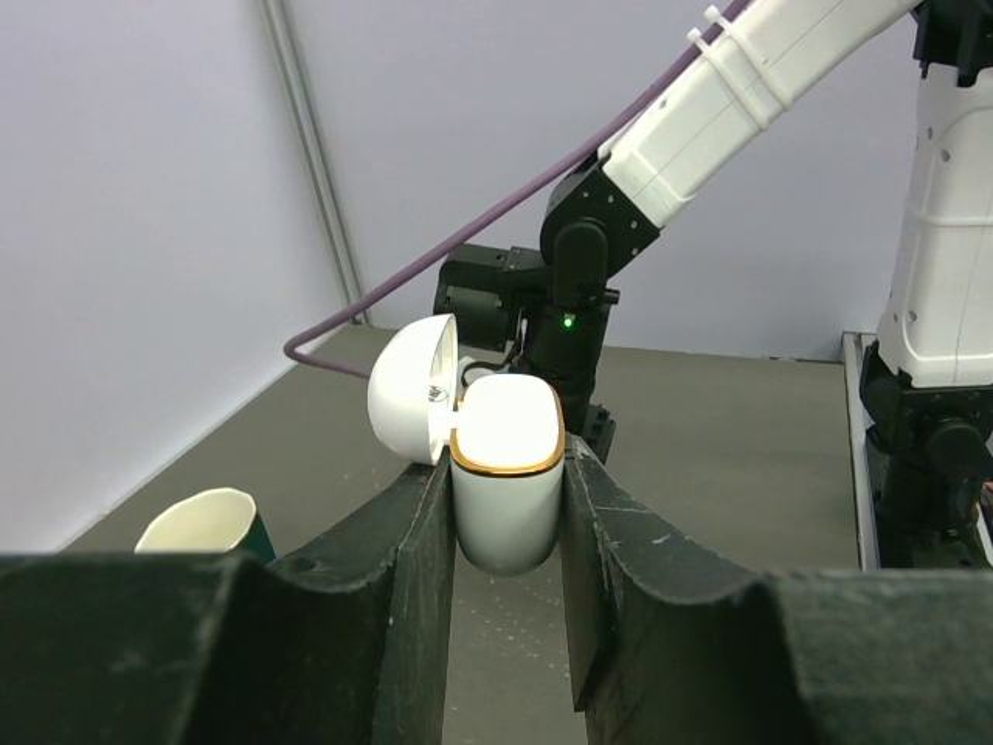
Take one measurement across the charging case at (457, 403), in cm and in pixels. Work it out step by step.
Real size ≈ 5.4 cm
Edge pixels: (402, 329), (556, 536)
Apparent size = √((556 − 402)² + (536 − 329)²) = 258 px
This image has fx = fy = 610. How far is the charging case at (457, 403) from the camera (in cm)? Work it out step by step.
Distance from the camera = focal length × real size ÷ apparent size = 610 × 5.4 ÷ 258 = 12.8 cm
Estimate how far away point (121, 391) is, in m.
0.67
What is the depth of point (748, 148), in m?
0.68
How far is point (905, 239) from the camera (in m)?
0.39
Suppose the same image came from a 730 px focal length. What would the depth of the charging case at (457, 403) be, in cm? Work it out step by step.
Distance from the camera = focal length × real size ÷ apparent size = 730 × 5.4 ÷ 258 = 15.3 cm
